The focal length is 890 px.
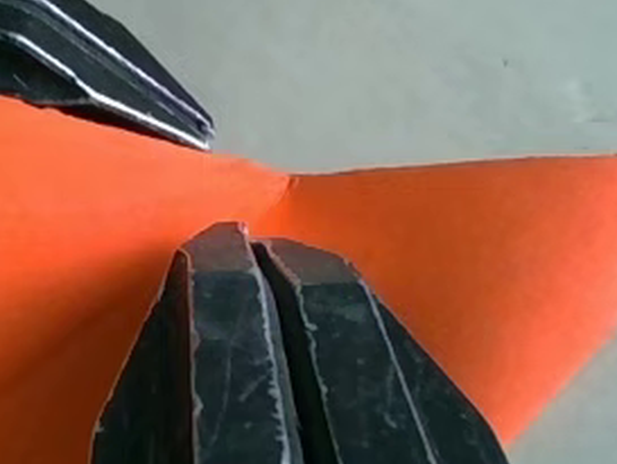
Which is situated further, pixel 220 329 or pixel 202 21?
pixel 202 21

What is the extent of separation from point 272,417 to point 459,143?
0.228 feet

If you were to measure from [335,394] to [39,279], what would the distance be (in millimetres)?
49

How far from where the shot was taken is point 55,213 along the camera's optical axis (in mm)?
107

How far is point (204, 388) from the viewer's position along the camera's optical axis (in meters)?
0.066

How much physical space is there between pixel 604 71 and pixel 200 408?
0.092 metres

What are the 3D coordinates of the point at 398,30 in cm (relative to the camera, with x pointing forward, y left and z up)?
(14.0, -1.4, 3.2)

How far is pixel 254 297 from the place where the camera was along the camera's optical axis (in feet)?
0.249

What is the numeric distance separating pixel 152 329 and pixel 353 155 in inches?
2.16

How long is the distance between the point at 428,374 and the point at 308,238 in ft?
0.147

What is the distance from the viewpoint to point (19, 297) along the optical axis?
10.1 centimetres

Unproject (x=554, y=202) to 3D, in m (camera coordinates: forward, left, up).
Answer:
(0.117, -0.031, 0.004)

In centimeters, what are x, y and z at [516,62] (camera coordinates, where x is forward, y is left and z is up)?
(13.5, -3.1, 2.5)

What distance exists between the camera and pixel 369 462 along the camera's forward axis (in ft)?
0.207

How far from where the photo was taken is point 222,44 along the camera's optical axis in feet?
0.458

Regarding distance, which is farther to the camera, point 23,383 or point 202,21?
point 202,21

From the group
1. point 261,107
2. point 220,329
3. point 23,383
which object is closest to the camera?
point 220,329

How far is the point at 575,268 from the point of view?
4.32 inches

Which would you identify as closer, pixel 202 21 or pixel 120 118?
pixel 120 118

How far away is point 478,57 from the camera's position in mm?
136

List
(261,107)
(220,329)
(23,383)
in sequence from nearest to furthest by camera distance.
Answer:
(220,329)
(23,383)
(261,107)

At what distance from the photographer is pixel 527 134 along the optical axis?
126 mm
